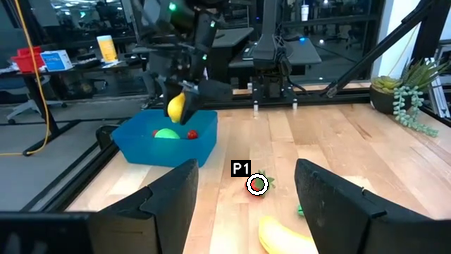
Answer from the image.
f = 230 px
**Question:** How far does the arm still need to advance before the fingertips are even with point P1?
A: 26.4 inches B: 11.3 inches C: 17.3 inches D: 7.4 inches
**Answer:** D: 7.4 inches

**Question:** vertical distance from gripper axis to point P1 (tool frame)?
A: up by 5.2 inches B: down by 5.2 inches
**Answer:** B: down by 5.2 inches

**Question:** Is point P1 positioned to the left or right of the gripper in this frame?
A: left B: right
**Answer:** B: right

